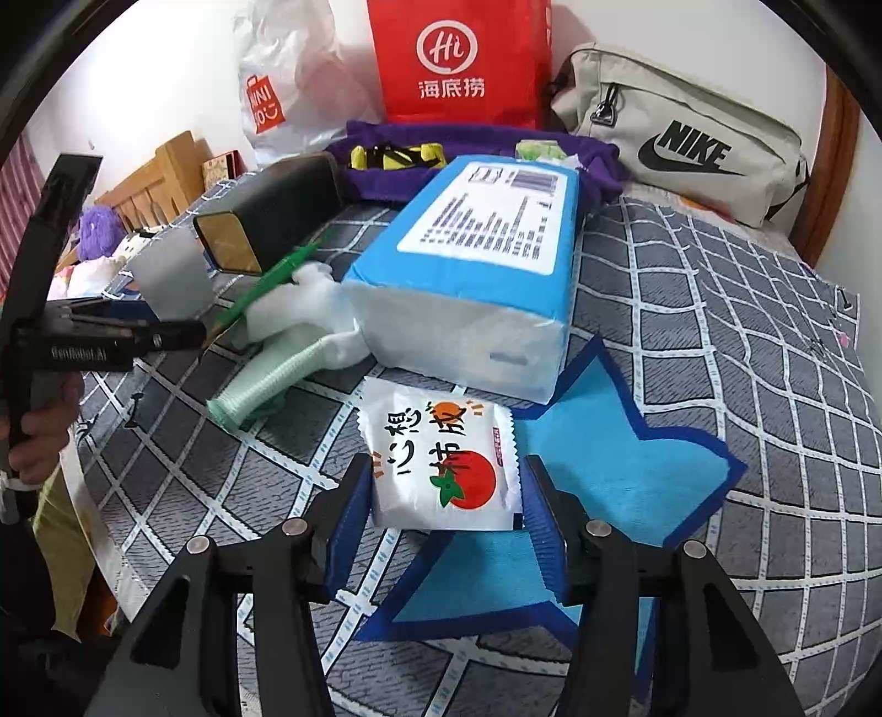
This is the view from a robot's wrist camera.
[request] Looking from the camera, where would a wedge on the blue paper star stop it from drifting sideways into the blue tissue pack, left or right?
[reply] left
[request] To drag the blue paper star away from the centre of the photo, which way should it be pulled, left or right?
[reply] right
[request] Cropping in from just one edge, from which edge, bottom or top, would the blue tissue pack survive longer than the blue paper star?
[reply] bottom
